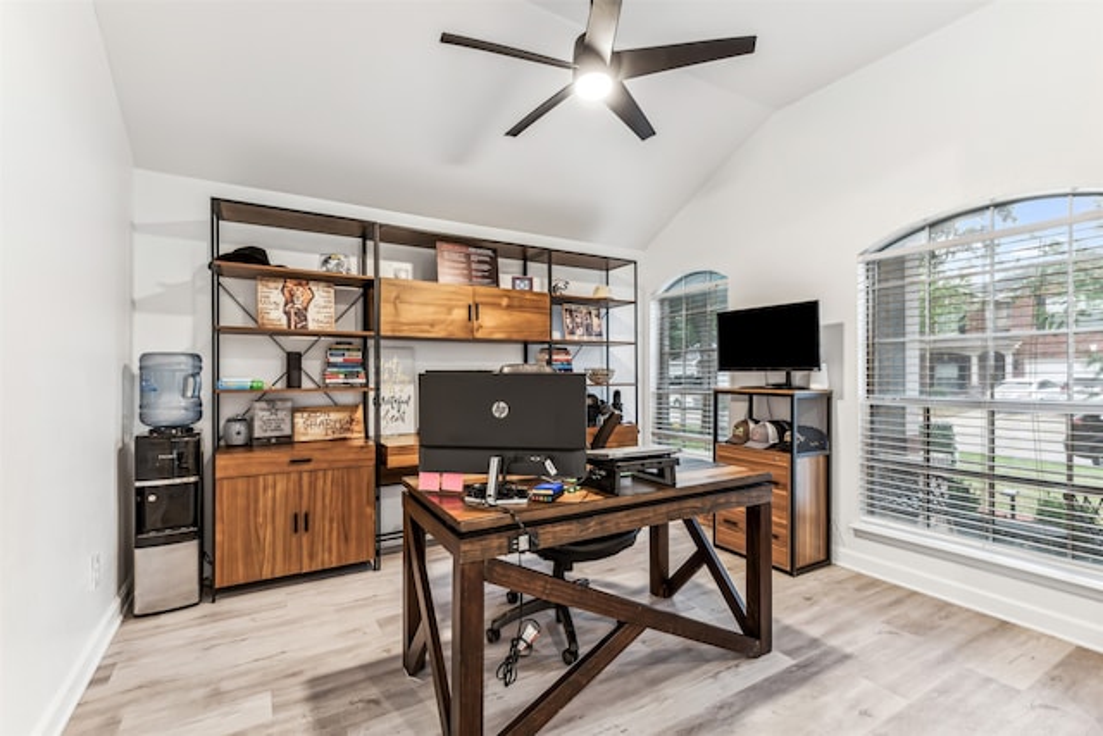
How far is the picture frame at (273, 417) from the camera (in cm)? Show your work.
Opposite edges: (270, 398), (270, 442)
Actual size ≈ 30.0 cm
Size in pixels = 442 - 398 = 44 px
Focal length ≈ 520 px
Distance from the camera = focal length * actual size / size in pixels = 520 * 30.0 / 44 = 354.5 cm
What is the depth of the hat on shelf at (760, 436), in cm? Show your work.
Opposite edges: (748, 434), (779, 434)
Actual size ≈ 21.5 cm
Size in pixels = 779 - 748 = 31 px
Distance from the camera = focal length * actual size / size in pixels = 520 * 21.5 / 31 = 360.6 cm
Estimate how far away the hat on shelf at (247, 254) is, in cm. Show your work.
Opposite edges: (217, 257), (270, 261)
Actual size ≈ 32.9 cm
Size in pixels = sqrt((270 - 217)^2 + (261 - 257)^2) = 53 px
Distance from the camera = focal length * actual size / size in pixels = 520 * 32.9 / 53 = 322.8 cm
